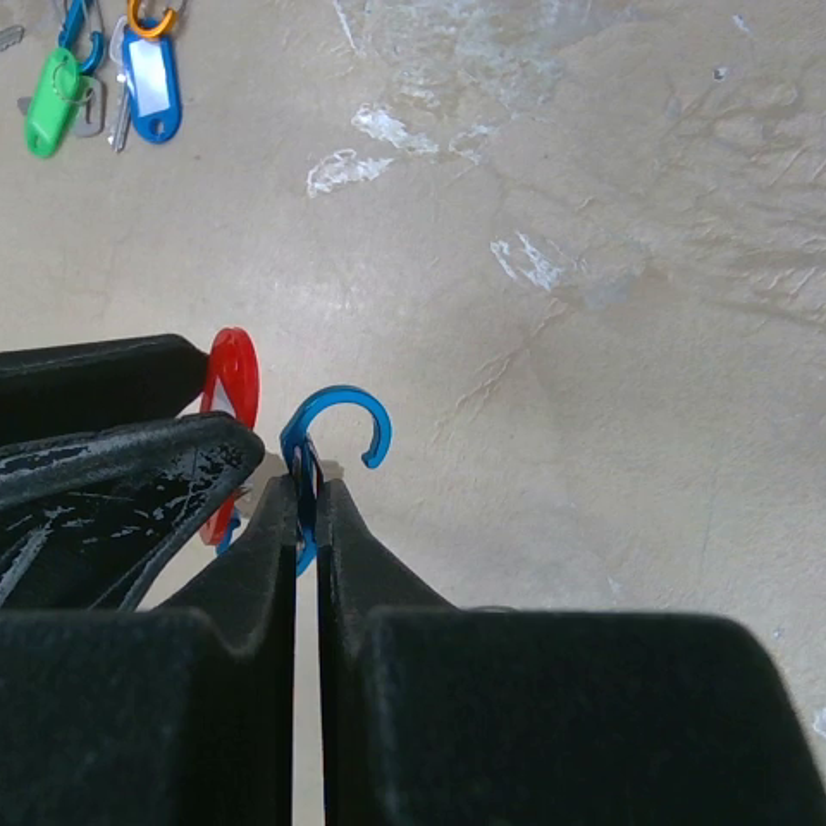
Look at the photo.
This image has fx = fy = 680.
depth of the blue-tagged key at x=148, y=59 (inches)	10.7
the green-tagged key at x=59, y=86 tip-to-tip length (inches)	1.9
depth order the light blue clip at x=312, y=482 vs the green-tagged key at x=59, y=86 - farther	green-tagged key
